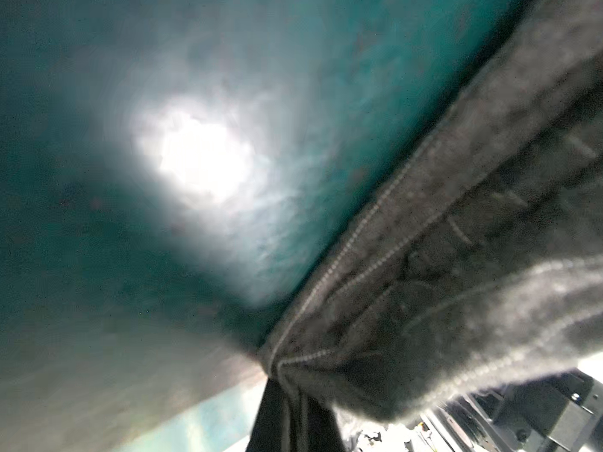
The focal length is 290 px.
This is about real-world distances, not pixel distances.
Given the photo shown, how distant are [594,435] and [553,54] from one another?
12.50 inches

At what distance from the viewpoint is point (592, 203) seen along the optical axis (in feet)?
0.155

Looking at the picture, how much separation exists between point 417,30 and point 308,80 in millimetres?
16

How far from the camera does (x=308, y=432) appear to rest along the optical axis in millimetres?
67

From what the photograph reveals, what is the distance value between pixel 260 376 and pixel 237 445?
0.331 feet

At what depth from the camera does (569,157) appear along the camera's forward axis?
0.048 m

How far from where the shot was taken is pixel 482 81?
4.3 cm

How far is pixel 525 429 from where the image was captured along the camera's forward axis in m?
0.232

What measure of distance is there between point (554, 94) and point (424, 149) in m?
0.021

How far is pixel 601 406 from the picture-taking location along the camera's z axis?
0.232m

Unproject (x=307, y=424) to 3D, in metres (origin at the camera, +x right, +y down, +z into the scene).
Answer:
(0.001, 0.043, 0.070)

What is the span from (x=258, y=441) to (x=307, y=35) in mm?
73

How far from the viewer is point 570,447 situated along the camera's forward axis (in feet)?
0.727

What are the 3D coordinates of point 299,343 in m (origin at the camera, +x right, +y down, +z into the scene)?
(-0.001, 0.031, 0.083)

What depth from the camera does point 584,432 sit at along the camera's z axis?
0.732 ft

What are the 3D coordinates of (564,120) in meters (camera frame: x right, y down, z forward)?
(0.042, -0.016, 0.047)

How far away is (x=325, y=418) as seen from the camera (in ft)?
0.234
